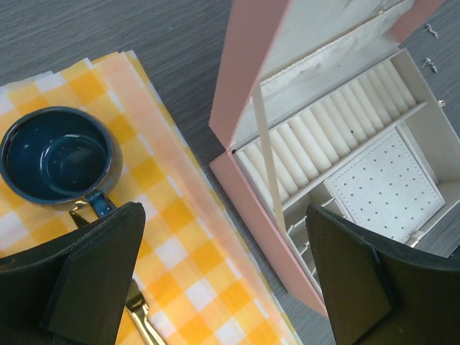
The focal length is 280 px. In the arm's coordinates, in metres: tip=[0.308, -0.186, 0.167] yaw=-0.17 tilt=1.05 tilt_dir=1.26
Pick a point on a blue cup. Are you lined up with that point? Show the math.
Blue cup: pixel (61, 157)
Spot straight below the gripper: (189, 213)
Error right in the picture ~ -0.121 m
Error up in the picture ~ 0.049 m
Picture right, in the arm's axes = (cos(yaw), sin(yaw)) = (cos(-0.17), sin(-0.17)) = (0.986, -0.169)
Picture up, in the arm's axes = (-sin(yaw), cos(yaw)) = (0.169, 0.986)
Move = error right * picture right + error up * picture up = -0.121 * (0.986, -0.169) + 0.049 * (0.169, 0.986) = (-0.111, 0.069) m
New position = tip + move = (0.308, -0.186) + (-0.111, 0.069) = (0.197, -0.117) m
Distance to move = sqrt((-0.111)**2 + 0.069**2) = 0.131 m
Lined up (within 0.02 m)? 0.131 >= 0.02, so no
